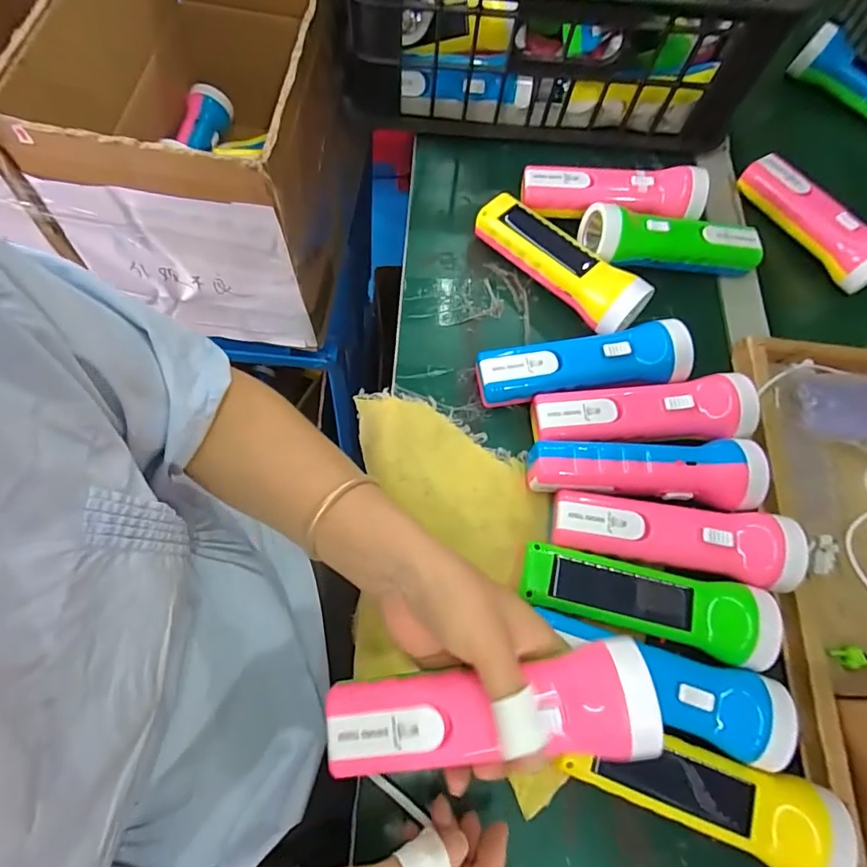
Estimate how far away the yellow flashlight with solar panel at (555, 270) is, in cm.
43.0
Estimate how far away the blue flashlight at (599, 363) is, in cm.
40.0
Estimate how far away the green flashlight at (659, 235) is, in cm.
45.0
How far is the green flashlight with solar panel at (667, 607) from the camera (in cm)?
33.8
